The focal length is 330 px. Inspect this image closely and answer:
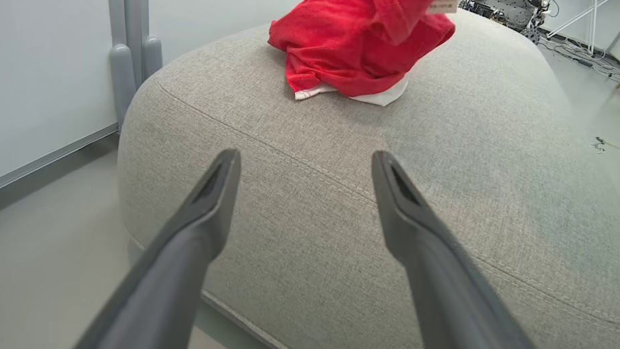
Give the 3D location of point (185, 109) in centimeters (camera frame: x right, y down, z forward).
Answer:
(-12.0, -6.3, 31.1)

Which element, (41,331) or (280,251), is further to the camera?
(41,331)

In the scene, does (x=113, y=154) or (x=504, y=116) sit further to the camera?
(x=113, y=154)

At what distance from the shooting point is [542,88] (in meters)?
0.517

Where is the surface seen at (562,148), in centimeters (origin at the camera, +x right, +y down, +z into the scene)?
(28.2, -2.9, 37.0)

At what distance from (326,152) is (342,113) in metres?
0.051

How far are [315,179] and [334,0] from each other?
175 mm

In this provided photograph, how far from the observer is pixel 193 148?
304mm

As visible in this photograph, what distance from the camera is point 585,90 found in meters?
2.242

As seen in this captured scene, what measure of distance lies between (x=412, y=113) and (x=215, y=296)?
0.978ft

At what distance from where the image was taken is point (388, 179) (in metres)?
0.092

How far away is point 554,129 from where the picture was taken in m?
0.402

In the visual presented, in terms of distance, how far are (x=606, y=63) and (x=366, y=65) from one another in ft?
12.461

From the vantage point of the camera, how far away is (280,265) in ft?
0.989

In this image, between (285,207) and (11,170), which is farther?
(11,170)

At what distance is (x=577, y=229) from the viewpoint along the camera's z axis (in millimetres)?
280

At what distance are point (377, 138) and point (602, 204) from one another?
8.84 inches

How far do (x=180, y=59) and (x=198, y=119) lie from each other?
4.30 inches

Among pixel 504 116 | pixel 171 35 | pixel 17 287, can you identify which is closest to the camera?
pixel 504 116

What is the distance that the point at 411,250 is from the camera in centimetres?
7.9

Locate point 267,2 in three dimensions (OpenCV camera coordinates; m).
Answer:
(-0.117, -0.488, 0.890)

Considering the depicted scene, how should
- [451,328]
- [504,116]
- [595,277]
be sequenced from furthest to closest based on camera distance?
1. [504,116]
2. [595,277]
3. [451,328]

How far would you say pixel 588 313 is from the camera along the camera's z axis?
248 millimetres
